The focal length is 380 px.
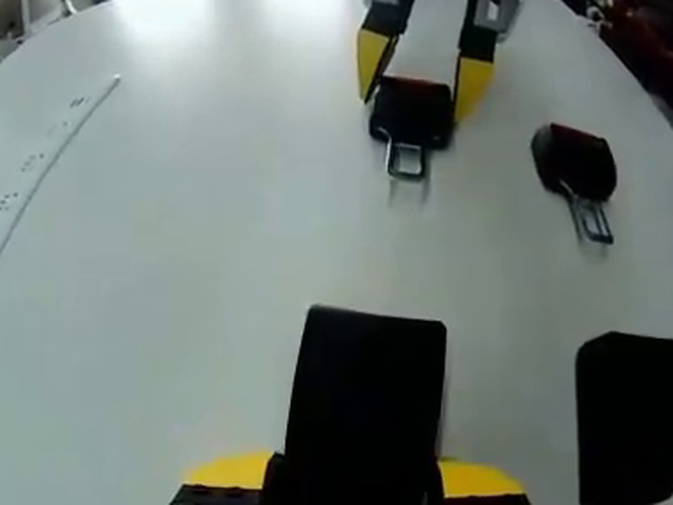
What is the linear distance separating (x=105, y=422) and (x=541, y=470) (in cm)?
18.4

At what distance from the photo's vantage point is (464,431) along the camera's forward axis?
0.13 m

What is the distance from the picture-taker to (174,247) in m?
0.18

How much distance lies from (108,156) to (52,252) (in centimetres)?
8.0

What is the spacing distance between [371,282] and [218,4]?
1.410 feet

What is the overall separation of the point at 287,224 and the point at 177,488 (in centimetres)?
12.9

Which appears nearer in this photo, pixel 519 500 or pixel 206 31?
pixel 519 500

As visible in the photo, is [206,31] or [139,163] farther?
[206,31]

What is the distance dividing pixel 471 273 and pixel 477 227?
2.8 cm

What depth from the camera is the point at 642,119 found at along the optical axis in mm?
256

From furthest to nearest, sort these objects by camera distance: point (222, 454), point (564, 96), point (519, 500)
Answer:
point (564, 96)
point (222, 454)
point (519, 500)

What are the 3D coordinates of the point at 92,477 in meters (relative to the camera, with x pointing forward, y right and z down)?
(0.114, -0.106, 0.093)

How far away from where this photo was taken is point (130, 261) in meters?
0.17

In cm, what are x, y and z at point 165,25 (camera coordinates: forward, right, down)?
(35.8, -20.6, -27.5)

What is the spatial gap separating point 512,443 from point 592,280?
0.319 ft

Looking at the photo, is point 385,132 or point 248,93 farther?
point 248,93

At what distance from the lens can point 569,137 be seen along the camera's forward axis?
0.605ft

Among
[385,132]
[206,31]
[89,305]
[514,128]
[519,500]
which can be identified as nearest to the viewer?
[519,500]

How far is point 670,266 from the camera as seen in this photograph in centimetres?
16.7

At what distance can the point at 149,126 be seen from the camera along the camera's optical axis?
9.30 inches

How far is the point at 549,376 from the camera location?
137 mm

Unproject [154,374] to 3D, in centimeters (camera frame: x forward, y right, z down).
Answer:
(14.1, -7.8, 5.1)

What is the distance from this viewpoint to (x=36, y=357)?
143 mm
